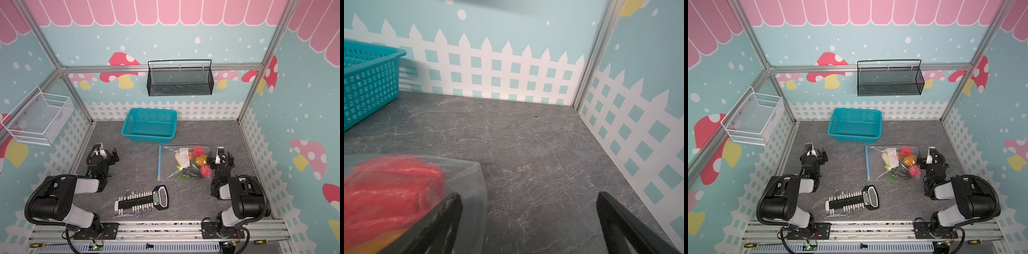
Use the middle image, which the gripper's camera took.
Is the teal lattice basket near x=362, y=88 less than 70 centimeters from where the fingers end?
Yes.
